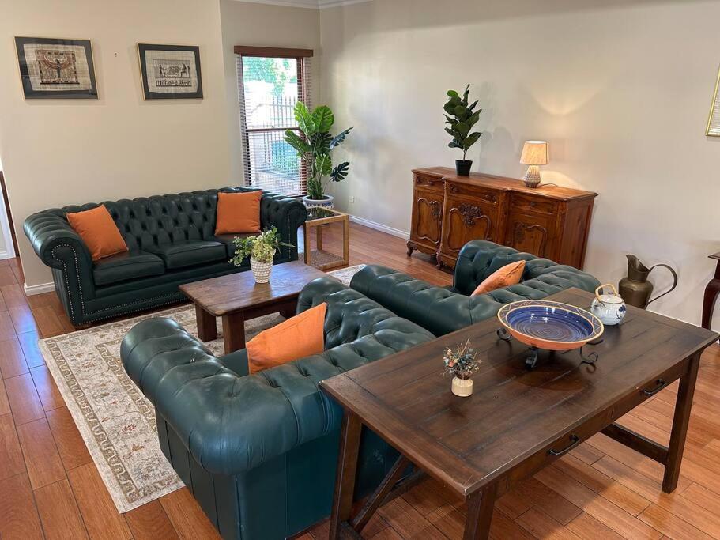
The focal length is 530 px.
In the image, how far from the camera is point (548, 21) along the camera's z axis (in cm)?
488

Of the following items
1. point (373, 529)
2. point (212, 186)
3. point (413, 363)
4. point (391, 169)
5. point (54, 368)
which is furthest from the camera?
point (391, 169)

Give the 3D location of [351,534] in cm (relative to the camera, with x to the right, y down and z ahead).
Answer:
(-3, 106, 212)

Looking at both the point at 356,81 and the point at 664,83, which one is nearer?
the point at 664,83

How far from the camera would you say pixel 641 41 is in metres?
4.26

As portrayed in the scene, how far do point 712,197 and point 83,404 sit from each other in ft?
15.3

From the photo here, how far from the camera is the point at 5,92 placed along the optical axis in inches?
178

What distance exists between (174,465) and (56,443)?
847 millimetres

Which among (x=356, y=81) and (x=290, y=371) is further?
(x=356, y=81)

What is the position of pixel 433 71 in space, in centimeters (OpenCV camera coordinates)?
(84, -227, 609)

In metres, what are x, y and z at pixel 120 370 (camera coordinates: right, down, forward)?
(-1.64, 0.69, 3.66)

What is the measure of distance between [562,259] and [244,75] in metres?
4.83

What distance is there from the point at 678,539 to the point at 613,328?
0.98 m

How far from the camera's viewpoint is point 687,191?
4.19 meters

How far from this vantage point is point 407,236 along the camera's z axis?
22.9 feet

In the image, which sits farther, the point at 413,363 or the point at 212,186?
the point at 212,186

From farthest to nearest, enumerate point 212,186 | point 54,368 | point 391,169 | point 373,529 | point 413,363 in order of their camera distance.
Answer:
1. point 391,169
2. point 212,186
3. point 54,368
4. point 373,529
5. point 413,363

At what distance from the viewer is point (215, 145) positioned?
5785 mm

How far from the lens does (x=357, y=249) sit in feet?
21.4

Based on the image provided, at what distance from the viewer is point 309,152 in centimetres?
756

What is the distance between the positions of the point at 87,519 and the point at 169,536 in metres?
0.41

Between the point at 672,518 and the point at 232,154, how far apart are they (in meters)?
6.41

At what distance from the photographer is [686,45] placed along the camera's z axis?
402 centimetres
